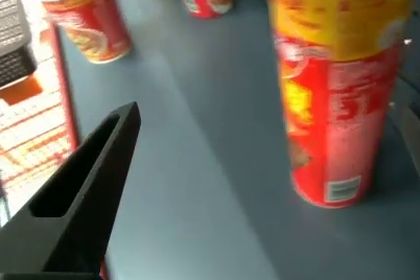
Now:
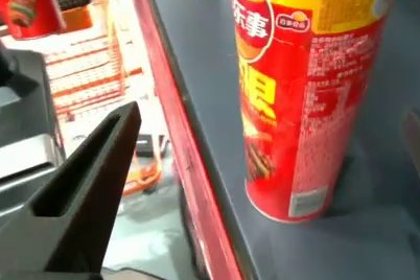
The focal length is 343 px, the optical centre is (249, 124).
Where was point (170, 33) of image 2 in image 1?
[82, 120]
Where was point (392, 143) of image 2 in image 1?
[290, 219]
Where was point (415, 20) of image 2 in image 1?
hidden
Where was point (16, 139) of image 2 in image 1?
out of view
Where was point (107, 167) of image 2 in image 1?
on the gripper
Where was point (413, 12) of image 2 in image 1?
hidden
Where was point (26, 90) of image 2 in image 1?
out of view
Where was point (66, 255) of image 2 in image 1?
on the gripper
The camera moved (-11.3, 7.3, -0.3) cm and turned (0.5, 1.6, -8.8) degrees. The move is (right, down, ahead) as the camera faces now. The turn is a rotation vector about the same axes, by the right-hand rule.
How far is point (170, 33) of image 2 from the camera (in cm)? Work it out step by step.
Same point in image 1: (82, 120)
Lens distortion: small
Without the rotation = (82, 120) rotated by (-0.5, -1.6, 8.8) degrees = (72, 96)
Shift in x = 72 - 170 = -98 px
Pixels from centre = 72 - 249 = -177 px
Depth = (focal length * move right - pixels from centre * move ahead) / shift = (343 * (-11.3) - (-177) * (-0.3)) / (-98) = (-3875.9 - 53.1) / (-98) = -3929 / (-98) = 40.1 cm
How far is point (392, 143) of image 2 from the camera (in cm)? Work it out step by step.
Same point in image 1: (290, 219)
Lens distortion: small
Without the rotation = (290, 219) rotated by (-0.5, -1.6, 8.8) degrees = (265, 226)
Shift in x = 265 - 392 = -127 px
Pixels from centre = 265 - 249 = 16 px
Depth = (focal length * move right - pixels from centre * move ahead) / shift = (343 * (-11.3) - 16 * (-0.3)) / (-127) = (-3875.9 - (-4.8)) / (-127) = -3871.1 / (-127) = 30.5 cm
